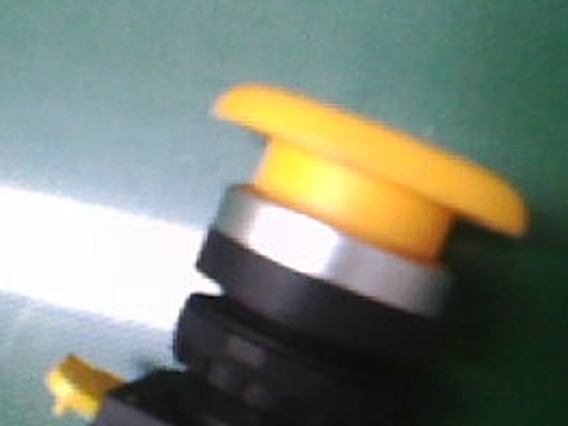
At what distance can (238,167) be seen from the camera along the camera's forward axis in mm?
148

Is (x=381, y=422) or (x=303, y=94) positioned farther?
(x=303, y=94)

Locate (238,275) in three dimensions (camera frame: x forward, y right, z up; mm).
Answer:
(120, -5, -7)

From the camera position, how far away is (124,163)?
15.0 cm

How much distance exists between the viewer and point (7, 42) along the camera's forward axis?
0.154m

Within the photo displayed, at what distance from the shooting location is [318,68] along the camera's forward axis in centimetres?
14.9

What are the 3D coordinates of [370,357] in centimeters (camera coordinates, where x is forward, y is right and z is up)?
(12.1, 1.0, -1.6)

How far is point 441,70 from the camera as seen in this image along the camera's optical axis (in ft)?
0.483

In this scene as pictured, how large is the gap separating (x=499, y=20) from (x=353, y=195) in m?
0.043

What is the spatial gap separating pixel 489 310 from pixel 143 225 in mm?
49

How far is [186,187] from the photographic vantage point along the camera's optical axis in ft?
0.489

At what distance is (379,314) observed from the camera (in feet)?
0.386

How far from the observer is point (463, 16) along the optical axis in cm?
14.8

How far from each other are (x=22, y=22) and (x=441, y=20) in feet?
0.196

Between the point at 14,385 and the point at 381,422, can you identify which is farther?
the point at 14,385

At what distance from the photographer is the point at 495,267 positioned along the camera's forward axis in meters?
0.144

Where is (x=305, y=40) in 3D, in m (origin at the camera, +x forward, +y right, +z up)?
(0.149, 0.003, 0.024)

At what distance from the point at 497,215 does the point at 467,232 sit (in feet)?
0.073

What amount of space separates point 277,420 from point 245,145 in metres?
0.045
